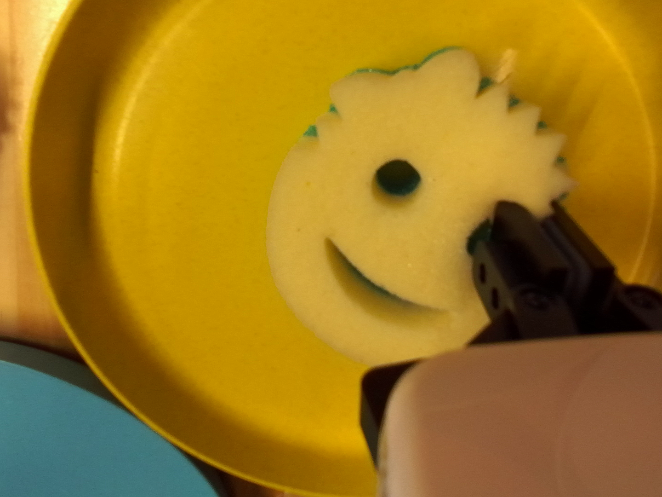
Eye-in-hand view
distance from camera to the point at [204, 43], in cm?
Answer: The z-distance from the camera to the point at [204, 43] is 16.8 cm.
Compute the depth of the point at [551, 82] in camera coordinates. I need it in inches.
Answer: The point at [551, 82] has a depth from the camera of 6.7 in.
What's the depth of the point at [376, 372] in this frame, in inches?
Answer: The distance between the lens and the point at [376, 372] is 4.1 in.
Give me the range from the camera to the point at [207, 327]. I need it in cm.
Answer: The distance from the camera to the point at [207, 327] is 21.8 cm.
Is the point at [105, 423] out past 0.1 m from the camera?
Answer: yep
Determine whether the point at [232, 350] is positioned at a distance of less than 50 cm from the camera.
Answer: yep
